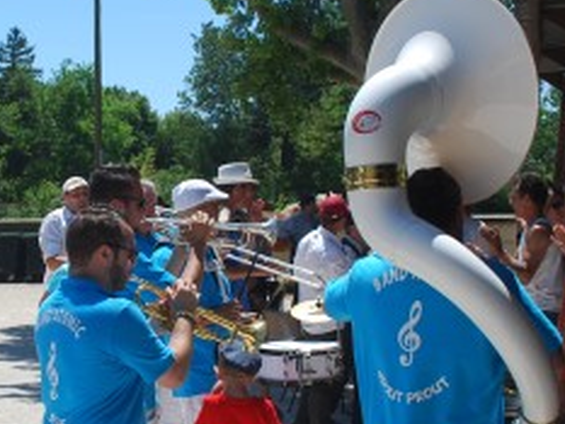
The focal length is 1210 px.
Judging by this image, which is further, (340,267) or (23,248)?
(23,248)

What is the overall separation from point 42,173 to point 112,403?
64545 millimetres

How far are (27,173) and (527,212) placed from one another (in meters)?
61.7

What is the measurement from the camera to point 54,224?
776 cm

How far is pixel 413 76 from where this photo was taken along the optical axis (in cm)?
353

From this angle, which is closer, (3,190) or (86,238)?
(86,238)

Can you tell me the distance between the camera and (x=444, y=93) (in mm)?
3669

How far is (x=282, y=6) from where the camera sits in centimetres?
1717

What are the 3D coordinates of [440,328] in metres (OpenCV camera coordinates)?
(0.50, 0.38, 4.02)

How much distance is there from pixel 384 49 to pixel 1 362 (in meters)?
11.9

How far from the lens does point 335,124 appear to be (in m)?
39.8

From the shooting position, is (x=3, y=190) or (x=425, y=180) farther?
(x=3, y=190)

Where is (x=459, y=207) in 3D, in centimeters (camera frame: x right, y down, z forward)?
(54, -1, 391)

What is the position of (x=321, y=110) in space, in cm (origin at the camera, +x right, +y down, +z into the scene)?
(117, -320, 3891)

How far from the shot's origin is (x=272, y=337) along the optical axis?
1092 centimetres

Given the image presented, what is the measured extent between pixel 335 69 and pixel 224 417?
11.9 metres

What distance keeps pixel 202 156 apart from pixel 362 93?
2026 inches

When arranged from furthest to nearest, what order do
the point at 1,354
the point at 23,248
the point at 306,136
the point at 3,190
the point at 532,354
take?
1. the point at 3,190
2. the point at 306,136
3. the point at 23,248
4. the point at 1,354
5. the point at 532,354

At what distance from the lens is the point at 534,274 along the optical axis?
917cm

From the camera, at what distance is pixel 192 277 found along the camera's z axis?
5.05 metres

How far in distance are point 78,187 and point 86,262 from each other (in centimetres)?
390

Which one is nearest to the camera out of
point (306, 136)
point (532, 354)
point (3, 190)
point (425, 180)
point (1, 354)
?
point (532, 354)

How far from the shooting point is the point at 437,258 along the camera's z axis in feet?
9.73
